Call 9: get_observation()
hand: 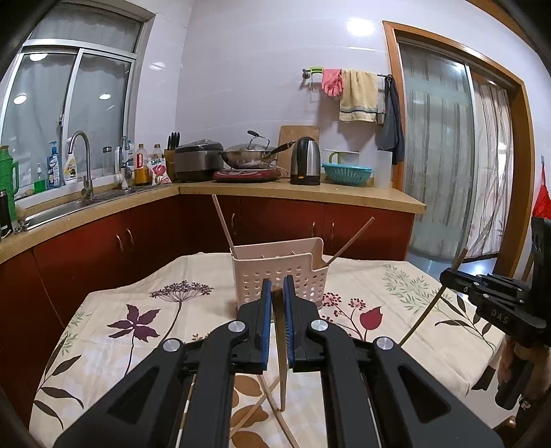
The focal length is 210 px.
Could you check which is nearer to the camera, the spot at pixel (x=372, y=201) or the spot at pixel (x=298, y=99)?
the spot at pixel (x=372, y=201)

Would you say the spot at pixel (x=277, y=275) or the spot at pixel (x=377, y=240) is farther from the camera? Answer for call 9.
the spot at pixel (x=377, y=240)

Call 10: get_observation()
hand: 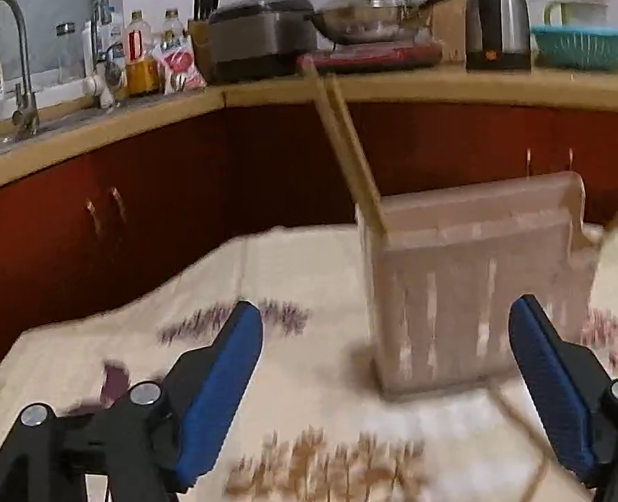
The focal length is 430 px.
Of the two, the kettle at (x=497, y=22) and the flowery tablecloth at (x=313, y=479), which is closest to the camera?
the flowery tablecloth

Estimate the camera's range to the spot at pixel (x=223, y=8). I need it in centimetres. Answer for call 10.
100.0cm

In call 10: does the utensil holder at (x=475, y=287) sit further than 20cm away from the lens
yes

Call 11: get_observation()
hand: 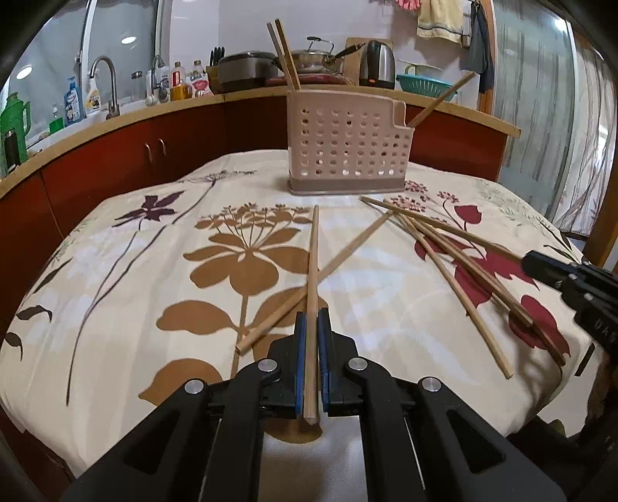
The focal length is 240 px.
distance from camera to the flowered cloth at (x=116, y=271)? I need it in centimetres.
19.4cm

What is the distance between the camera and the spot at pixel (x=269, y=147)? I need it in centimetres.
87.7cm

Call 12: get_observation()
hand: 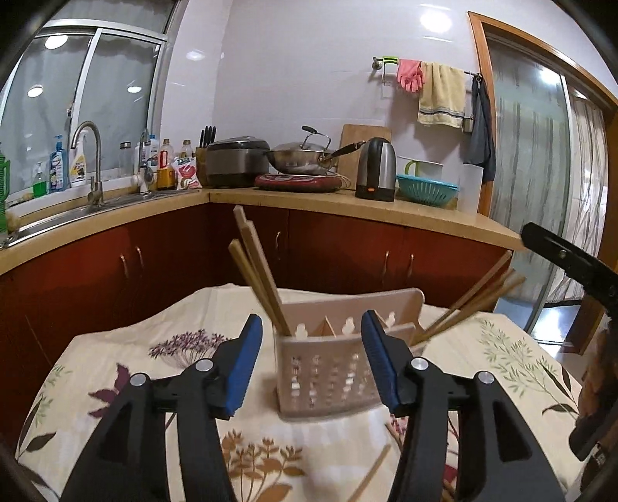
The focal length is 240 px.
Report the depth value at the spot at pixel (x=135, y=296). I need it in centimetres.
59.4cm

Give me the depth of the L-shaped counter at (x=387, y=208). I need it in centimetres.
63.1cm

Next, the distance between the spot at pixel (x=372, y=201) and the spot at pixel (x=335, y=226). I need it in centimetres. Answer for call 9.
17.9cm

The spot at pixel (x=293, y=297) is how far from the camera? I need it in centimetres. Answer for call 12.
56.6cm

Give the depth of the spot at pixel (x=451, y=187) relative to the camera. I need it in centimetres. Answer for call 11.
39.7cm

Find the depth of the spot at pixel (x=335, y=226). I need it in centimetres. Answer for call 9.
82.3cm

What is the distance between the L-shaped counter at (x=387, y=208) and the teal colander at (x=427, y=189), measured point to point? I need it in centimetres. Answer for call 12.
33.7cm

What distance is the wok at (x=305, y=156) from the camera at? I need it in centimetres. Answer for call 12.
87.6cm

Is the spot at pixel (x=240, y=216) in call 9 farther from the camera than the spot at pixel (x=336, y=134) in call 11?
yes

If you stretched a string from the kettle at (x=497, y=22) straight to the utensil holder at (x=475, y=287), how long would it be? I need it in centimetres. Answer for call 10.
70.0cm

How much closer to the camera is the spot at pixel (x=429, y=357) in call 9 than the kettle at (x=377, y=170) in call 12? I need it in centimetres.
48.4cm

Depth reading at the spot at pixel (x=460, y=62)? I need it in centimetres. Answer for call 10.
102.9cm

